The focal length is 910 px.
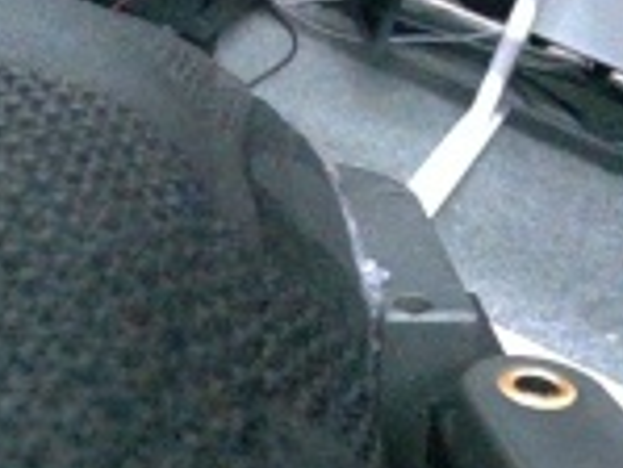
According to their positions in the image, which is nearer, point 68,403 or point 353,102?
point 68,403

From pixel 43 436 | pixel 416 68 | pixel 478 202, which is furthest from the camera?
pixel 416 68

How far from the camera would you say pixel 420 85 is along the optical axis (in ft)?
6.50

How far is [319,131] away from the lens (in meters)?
1.76

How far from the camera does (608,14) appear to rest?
165.9 centimetres

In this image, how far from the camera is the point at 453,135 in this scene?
5.857 ft

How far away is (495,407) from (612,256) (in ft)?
5.59

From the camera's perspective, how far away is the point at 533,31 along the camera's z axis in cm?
172.7

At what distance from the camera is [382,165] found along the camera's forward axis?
172.9 centimetres

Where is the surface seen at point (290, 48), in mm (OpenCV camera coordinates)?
(-48, -405, 1966)

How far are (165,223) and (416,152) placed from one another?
68.45 inches

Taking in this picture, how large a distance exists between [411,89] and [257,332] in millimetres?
1925

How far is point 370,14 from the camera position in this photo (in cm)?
181.1

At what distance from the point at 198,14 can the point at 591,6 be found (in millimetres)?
722

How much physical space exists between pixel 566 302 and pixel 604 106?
0.69 meters

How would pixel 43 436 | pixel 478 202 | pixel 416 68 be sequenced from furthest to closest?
1. pixel 416 68
2. pixel 478 202
3. pixel 43 436

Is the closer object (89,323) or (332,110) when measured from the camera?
(89,323)

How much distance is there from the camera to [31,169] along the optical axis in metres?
0.07

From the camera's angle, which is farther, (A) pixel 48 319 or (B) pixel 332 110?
(B) pixel 332 110

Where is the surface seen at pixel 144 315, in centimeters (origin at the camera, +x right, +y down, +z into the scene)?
(-1.1, 0.5, 6.1)

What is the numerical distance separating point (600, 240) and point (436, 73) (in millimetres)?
539

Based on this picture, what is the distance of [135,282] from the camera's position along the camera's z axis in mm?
62

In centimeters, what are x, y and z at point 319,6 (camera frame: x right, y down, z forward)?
(1.7, -53.6, 212.9)
